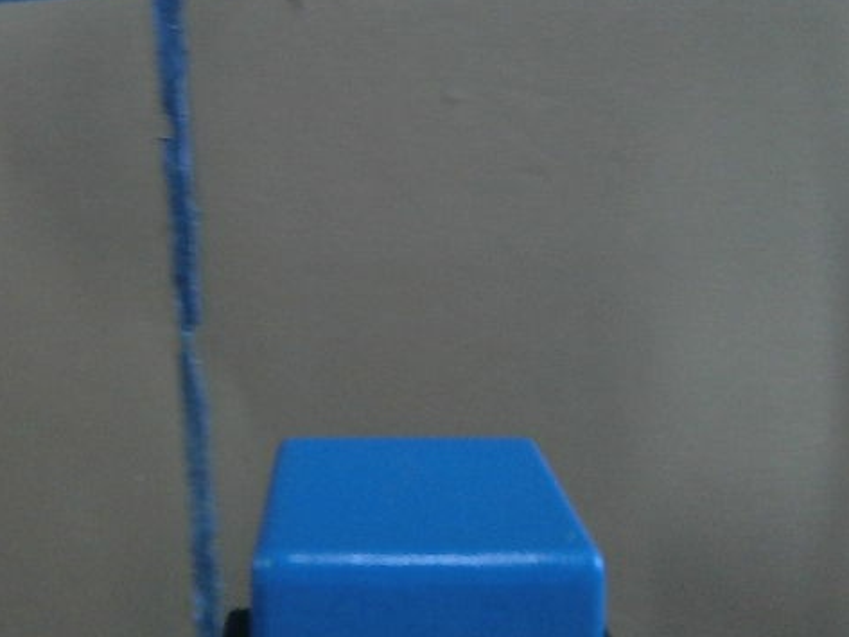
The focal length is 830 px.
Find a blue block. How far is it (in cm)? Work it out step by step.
Pixel: (393, 539)
Edges: (261, 538), (589, 538)
Size in the image = 589 - 261 = 328 px
Real size ≈ 4.4 cm
Distance = focal length × real size / size in the image = 830 × 4.4 / 328 = 11.1 cm
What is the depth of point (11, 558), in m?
0.263
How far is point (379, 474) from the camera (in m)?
0.129
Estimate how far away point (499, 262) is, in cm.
22.6
